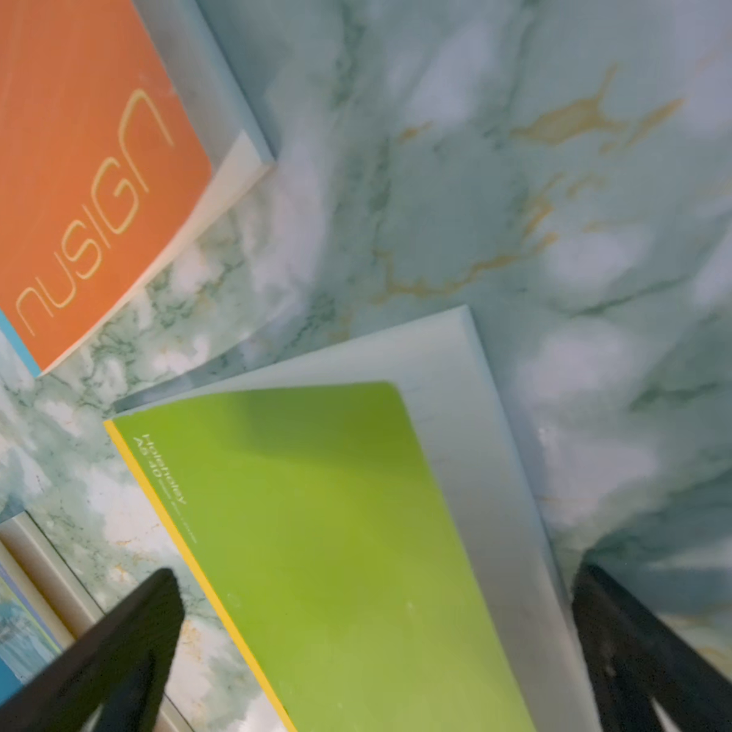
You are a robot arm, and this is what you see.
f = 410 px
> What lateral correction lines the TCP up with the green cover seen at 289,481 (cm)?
It's 2.2 centimeters to the left.
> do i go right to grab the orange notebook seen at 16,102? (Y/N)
N
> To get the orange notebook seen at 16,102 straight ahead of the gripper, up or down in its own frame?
It's up.
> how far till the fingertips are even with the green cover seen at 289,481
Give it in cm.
Looks like 3.2 centimeters.
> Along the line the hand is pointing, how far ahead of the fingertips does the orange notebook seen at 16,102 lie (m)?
0.061 meters in the pointing direction.
